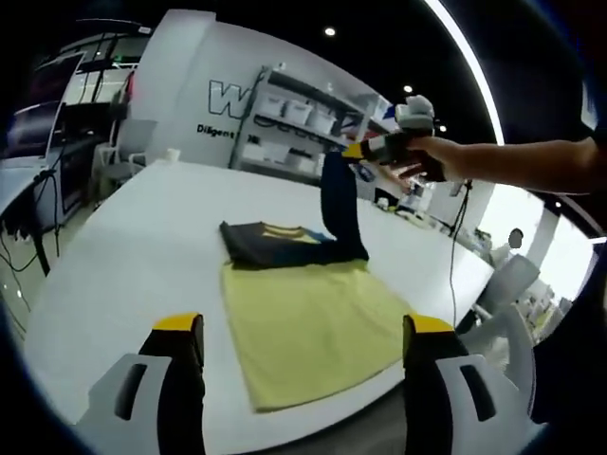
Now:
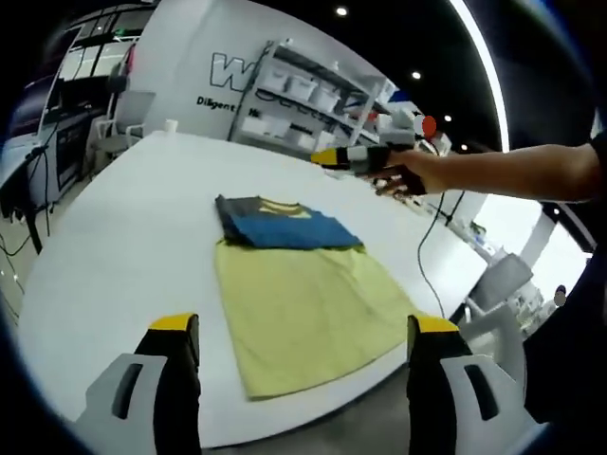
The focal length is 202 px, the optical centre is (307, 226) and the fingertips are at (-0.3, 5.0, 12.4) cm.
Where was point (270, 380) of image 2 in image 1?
[275, 393]
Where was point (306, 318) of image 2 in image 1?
[311, 334]
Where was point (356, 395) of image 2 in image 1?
[364, 405]
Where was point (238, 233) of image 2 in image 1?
[244, 254]
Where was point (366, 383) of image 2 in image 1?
[373, 394]
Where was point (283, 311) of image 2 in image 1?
[288, 327]
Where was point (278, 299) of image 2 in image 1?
[283, 315]
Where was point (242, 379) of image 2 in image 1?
[248, 391]
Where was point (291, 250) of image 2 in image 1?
[296, 268]
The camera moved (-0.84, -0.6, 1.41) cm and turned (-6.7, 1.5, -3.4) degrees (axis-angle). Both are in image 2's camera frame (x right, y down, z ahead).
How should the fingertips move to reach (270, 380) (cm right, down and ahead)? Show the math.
Same point in image 1: (275, 393)
Lens distortion: too large to triangulate
Depth by eye ~ 15.9 cm
Right of the camera ~ -3.8 cm
Down from the camera ~ 15.7 cm
From the fingertips = (right, down, depth) - fingertips = (-3.8, 15.7, 15.9) - (-0.3, 5.0, 12.4) = (-3.5, 10.7, 3.5) cm
Between the fingers? no
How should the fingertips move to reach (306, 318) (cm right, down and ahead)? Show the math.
Same point in image 1: (311, 334)
Lens distortion: too large to triangulate
Depth by eye ~ 25.1 cm
Right of the camera ~ -0.1 cm
Down from the camera ~ 12.4 cm
From the fingertips = (right, down, depth) - fingertips = (-0.1, 12.4, 25.1) - (-0.3, 5.0, 12.4) = (0.2, 7.4, 12.7) cm
Between the fingers? no
